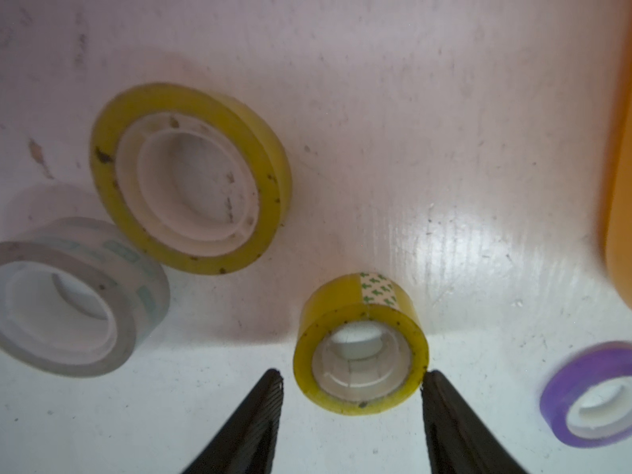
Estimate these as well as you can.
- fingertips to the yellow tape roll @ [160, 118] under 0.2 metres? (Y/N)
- Y.
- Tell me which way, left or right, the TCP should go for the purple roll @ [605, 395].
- Right.
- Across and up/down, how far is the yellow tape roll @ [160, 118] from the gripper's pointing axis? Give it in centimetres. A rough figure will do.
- Left 5 centimetres / up 8 centimetres.
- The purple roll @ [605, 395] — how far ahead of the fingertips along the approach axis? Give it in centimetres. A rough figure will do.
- 2 centimetres.
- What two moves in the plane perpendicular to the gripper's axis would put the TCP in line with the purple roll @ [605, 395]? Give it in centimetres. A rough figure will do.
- Right 13 centimetres / down 4 centimetres.
